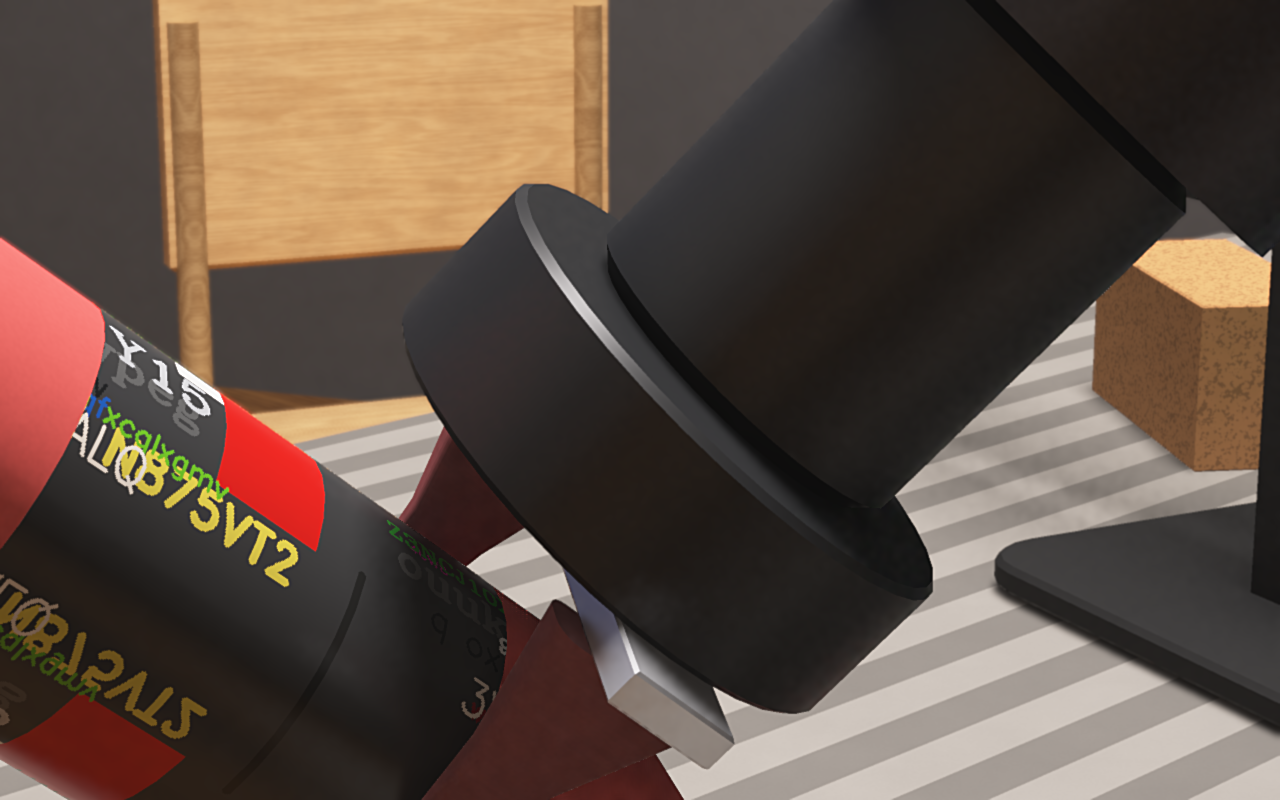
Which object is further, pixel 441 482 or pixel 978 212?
pixel 441 482

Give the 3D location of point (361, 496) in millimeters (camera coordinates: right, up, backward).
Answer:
(-41, -14, -382)

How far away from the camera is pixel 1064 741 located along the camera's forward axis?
29.49 inches

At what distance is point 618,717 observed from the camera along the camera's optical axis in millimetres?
355

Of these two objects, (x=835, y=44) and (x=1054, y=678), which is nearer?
(x=835, y=44)

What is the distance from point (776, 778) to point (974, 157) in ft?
1.33

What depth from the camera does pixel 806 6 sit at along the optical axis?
12.700 feet

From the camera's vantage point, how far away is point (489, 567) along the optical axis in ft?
2.97

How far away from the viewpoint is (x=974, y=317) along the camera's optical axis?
13.78 inches

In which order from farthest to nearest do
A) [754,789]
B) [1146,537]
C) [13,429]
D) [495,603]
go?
[1146,537]
[754,789]
[495,603]
[13,429]

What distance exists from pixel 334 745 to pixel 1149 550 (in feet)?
1.86

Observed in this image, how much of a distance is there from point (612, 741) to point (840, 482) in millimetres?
47

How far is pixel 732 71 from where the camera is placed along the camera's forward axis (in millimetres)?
3936

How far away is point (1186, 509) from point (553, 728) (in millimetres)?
655

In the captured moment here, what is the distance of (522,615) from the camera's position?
0.40m

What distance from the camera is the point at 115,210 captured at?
14.394 feet

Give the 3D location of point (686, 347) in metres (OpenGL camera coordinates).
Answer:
(0.006, 0.007, -0.353)
